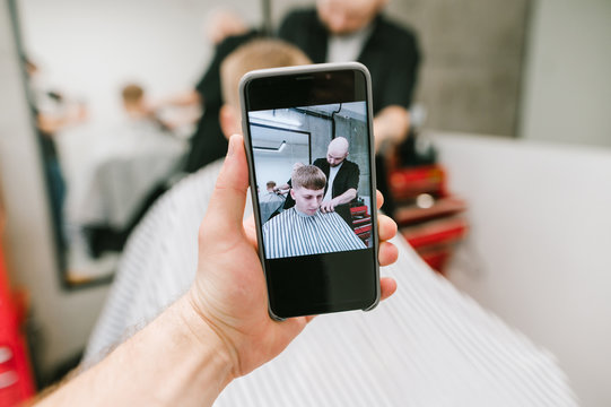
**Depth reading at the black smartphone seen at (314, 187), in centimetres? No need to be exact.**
27 centimetres

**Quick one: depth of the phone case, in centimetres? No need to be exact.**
27 centimetres

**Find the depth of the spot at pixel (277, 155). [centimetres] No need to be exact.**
26 centimetres

